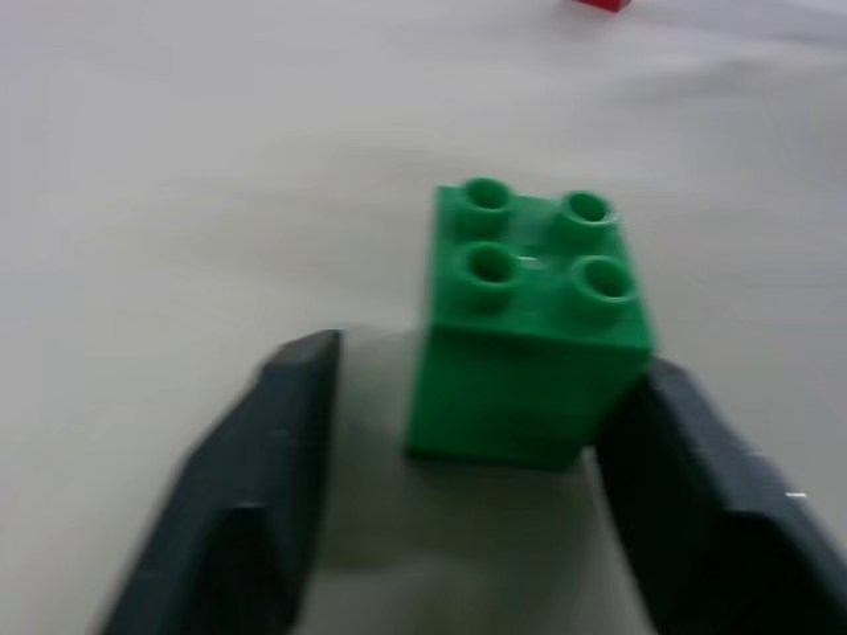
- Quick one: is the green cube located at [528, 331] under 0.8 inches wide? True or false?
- false
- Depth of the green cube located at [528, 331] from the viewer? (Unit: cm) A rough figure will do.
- 7 centimetres
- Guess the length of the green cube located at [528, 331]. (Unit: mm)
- 46 millimetres
